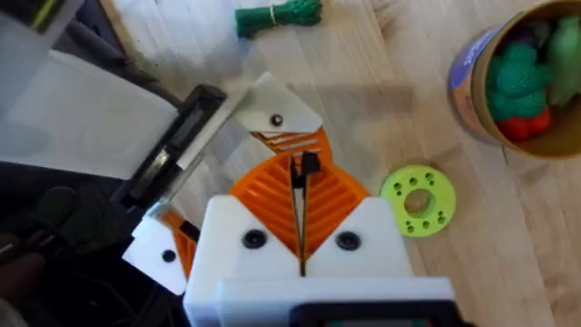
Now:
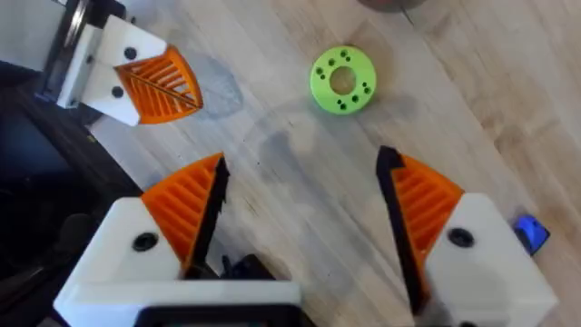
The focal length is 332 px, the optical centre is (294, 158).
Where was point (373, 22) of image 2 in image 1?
[467, 148]
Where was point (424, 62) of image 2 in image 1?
[506, 203]
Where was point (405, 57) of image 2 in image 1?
[488, 193]
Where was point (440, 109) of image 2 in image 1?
[507, 256]
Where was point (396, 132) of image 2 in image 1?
[454, 266]
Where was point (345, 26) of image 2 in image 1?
[436, 144]
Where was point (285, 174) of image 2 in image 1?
hidden
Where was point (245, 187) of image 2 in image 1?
hidden
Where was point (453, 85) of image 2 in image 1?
[528, 236]
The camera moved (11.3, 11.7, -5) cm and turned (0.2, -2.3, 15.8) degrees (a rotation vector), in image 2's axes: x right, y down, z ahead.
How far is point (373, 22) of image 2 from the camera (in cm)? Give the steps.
Same point in image 1: (467, 148)
Lens distortion: small
Without the rotation = (467, 148) rotated by (-0.2, 2.3, -15.8) degrees = (475, 99)
Shift in x = 475 − 373 = 102 px
Pixels from centre = 475 − 294 = 181 px
Depth = (focal length × move right − pixels from centre × move ahead) / shift = (332 × 11.3 − 181 × (-5)) / 102 = (3751.6 − (-905)) / 102 = 4656.6 / 102 = 45.7 cm
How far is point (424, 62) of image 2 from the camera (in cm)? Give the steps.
Same point in image 1: (506, 203)
Lens distortion: small
Without the rotation = (506, 203) rotated by (-0.2, 2.3, -15.8) degrees = (530, 142)
Shift in x = 530 − 424 = 106 px
Pixels from centre = 530 − 294 = 236 px
Depth = (focal length × move right − pixels from centre × move ahead) / shift = (332 × 11.3 − 236 × (-5)) / 106 = (3751.6 − (-1180)) / 106 = 4931.6 / 106 = 46.5 cm
